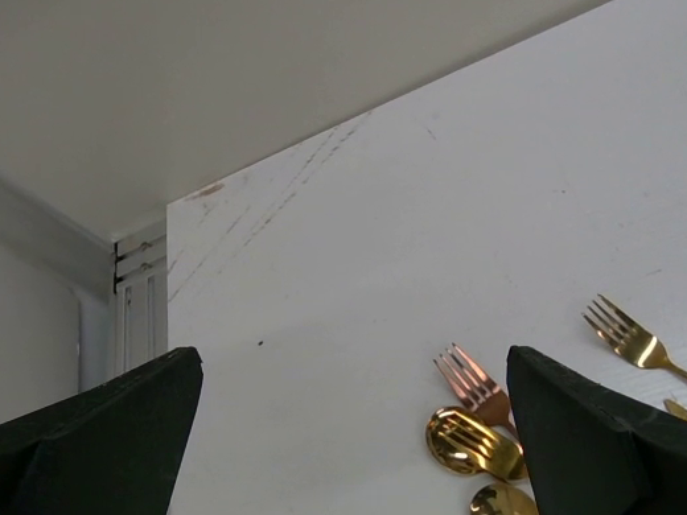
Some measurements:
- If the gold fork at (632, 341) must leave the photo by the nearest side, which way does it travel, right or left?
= right
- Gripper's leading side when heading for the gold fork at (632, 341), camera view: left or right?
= right
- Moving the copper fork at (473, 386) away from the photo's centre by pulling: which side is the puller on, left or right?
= right
